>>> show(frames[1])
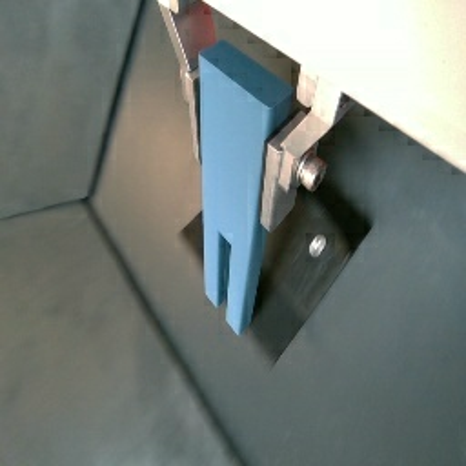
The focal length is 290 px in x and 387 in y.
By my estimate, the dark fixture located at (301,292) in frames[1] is 23.7 cm from the camera.
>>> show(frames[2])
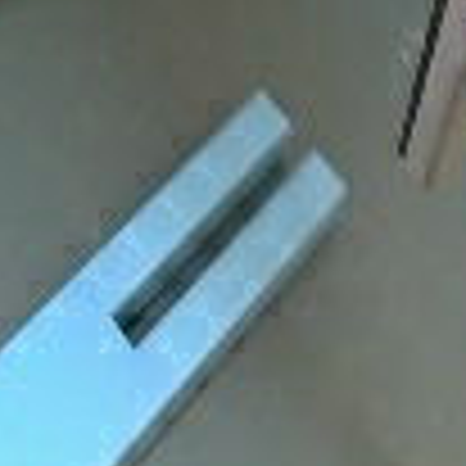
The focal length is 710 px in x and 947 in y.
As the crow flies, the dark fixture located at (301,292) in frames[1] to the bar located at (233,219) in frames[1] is 10.8 cm.
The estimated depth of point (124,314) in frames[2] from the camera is 20.8 cm.
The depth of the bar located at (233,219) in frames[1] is 15.6 cm.
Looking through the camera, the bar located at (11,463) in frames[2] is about 18.7 cm away.
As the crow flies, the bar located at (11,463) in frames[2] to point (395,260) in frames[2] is 12.5 cm.
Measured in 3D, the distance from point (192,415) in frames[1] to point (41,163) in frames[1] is 31.1 cm.
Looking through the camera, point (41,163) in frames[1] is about 37.5 cm away.
